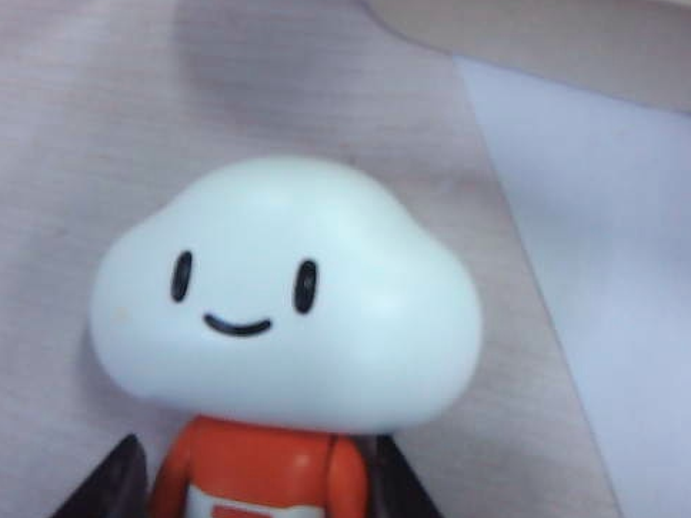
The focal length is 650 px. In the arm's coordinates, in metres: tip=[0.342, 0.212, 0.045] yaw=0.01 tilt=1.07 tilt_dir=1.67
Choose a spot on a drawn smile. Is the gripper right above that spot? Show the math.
Drawn smile: at (237, 328)
Spot straight below the gripper: (263, 443)
Offset right in the image: about 0.001 m
Offset up in the image: about 0.011 m
Image right, in the arm's axes = (cos(yaw), sin(yaw)) = (cos(0.01), sin(0.01)) = (1.000, 0.010)
Image up, in the arm's axes = (-sin(yaw), cos(yaw)) = (-0.010, 1.000)
Move = offset right * image right + offset up * image up = 0.001 * (1.000, 0.010) + 0.011 * (-0.010, 1.000) = (0.001, 0.011) m
Goal = tip + move = (0.342, 0.212) + (0.001, 0.011) = (0.343, 0.223) m
Length of the move = sqrt(0.001^2 + 0.011^2) = 0.011 m
Lined up (within 0.02 m)? 0.011 < 0.02, so yes
